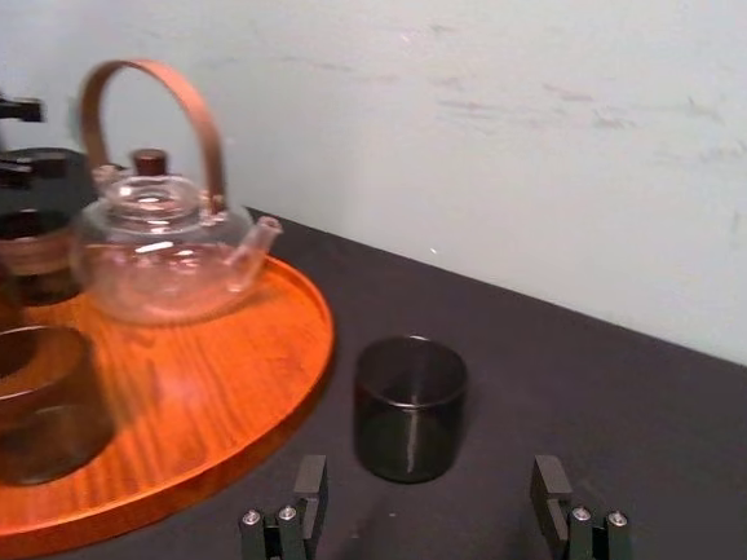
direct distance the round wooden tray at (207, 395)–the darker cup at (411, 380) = 0.134 meters.
